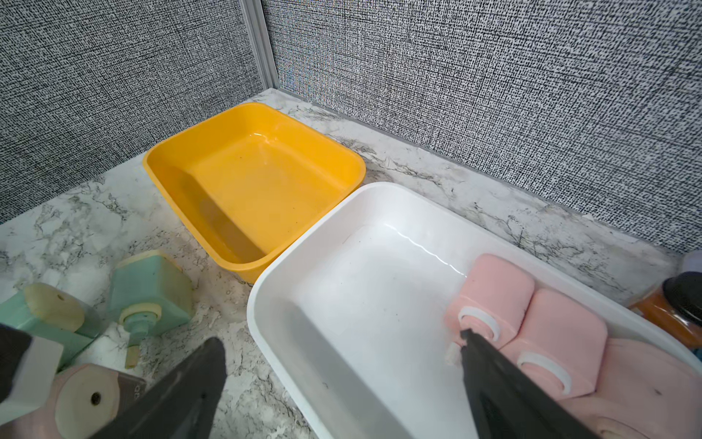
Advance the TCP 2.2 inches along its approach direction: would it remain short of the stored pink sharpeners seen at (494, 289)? yes
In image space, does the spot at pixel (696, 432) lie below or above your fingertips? below
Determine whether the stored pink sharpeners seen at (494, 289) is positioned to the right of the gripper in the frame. yes
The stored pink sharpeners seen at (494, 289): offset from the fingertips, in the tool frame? right 5.7 inches / down 3.1 inches / forward 4.7 inches
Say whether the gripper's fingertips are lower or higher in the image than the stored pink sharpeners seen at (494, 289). lower
